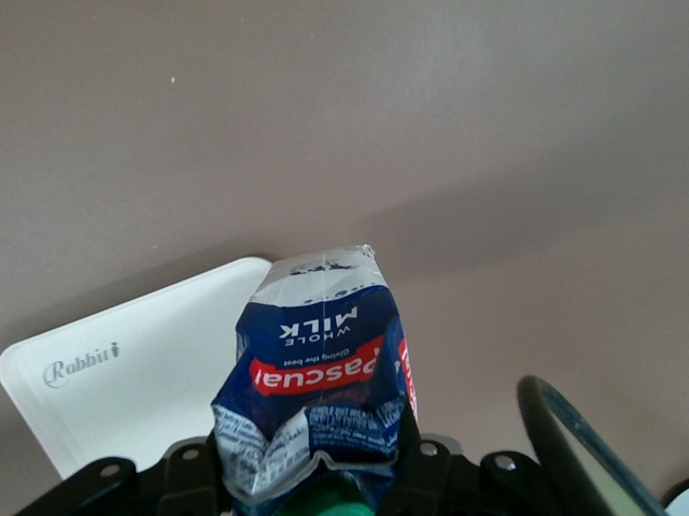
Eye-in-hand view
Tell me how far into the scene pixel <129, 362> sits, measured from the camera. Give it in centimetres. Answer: Roughly 43.0 centimetres.
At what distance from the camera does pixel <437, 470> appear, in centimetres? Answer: Roughly 10.5 centimetres.
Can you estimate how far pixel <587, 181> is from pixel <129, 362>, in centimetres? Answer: Roughly 51.4 centimetres.
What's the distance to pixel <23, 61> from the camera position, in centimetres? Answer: Roughly 36.6 centimetres.
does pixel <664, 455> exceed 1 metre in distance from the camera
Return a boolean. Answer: False
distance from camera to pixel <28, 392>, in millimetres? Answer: Roughly 427 millimetres.
